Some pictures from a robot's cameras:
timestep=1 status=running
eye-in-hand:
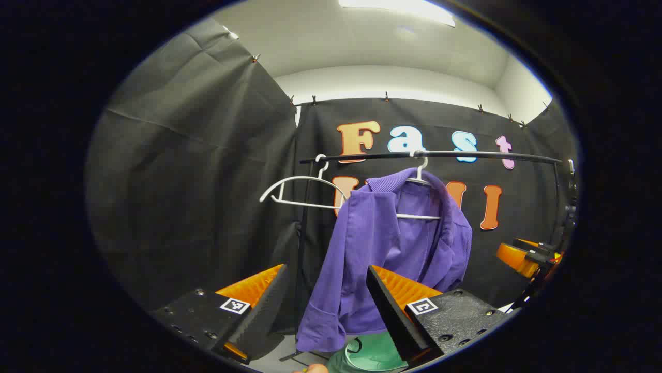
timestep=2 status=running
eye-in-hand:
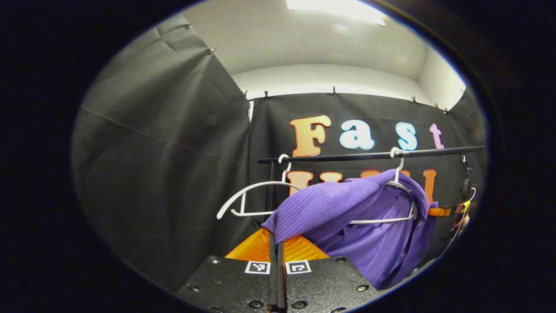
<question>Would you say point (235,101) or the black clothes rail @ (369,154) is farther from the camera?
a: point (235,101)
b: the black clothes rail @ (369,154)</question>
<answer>a</answer>
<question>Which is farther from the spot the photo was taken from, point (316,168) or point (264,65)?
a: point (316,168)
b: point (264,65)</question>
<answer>b</answer>
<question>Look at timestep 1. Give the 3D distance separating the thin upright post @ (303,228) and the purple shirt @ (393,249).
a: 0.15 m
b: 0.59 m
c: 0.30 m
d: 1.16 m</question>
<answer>c</answer>
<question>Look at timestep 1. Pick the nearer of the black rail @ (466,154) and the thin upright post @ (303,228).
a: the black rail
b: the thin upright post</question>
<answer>a</answer>
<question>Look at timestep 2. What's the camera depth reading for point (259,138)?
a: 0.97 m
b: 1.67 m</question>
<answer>a</answer>
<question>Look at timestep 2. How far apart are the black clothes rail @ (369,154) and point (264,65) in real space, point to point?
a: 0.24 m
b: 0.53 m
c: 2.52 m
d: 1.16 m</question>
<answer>c</answer>
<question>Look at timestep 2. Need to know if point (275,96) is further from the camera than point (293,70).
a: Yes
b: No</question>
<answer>b</answer>
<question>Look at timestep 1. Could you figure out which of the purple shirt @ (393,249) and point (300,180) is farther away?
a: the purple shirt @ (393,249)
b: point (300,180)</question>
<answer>b</answer>
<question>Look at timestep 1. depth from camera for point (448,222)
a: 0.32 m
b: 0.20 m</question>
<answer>a</answer>
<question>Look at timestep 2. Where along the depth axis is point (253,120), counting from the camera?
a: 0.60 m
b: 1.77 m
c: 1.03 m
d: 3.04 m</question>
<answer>c</answer>
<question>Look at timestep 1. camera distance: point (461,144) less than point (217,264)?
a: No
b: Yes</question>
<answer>a</answer>
